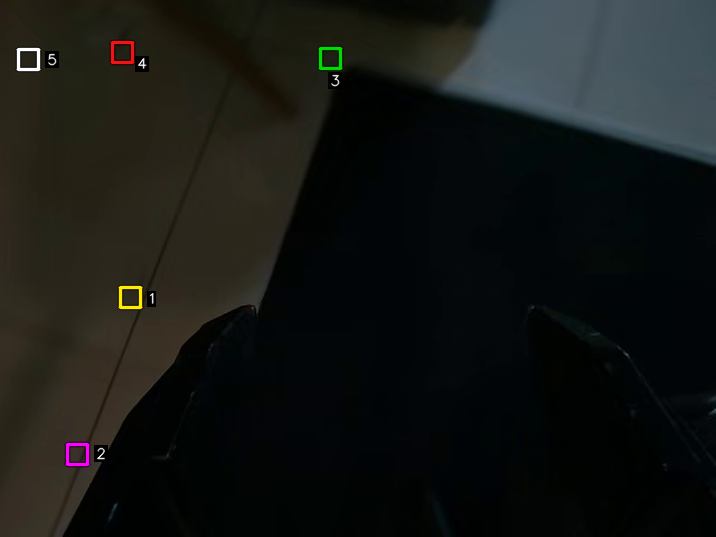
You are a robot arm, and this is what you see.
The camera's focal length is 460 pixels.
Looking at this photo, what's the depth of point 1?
732 millimetres.
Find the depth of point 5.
862 millimetres.
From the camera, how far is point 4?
856 millimetres.
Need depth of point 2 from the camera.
665 millimetres.
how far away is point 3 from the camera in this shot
856 millimetres.
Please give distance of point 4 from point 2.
712 millimetres.
